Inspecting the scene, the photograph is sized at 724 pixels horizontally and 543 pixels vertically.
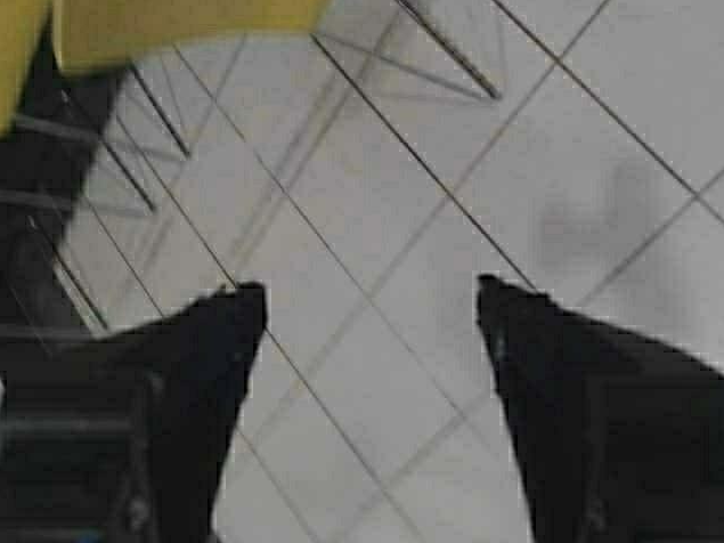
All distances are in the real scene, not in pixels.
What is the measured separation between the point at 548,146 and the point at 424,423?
573 mm

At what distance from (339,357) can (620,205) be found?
65.5 centimetres

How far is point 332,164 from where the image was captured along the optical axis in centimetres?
138.5

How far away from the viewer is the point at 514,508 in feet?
4.25

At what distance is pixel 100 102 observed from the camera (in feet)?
5.84

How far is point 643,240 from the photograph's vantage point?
3.453 feet

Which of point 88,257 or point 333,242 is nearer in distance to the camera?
point 333,242

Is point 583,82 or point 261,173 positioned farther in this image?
point 261,173

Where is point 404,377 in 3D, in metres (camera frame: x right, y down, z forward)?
(0.079, 0.199, 1.387)

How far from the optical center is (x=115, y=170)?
5.915ft

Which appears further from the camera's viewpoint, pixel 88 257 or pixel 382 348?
pixel 88 257

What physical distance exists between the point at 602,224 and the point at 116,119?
119.1 cm

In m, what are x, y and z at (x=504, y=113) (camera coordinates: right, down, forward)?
(0.225, -0.250, 1.147)

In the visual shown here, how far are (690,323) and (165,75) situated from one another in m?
1.19

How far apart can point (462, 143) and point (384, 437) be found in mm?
605

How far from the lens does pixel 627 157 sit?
3.415 ft

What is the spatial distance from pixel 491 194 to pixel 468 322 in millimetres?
231

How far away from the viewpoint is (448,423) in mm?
1345

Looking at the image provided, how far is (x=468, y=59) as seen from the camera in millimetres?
1163

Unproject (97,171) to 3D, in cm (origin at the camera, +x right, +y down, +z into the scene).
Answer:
(-65.8, -24.9, 184.9)

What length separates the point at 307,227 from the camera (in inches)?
57.40
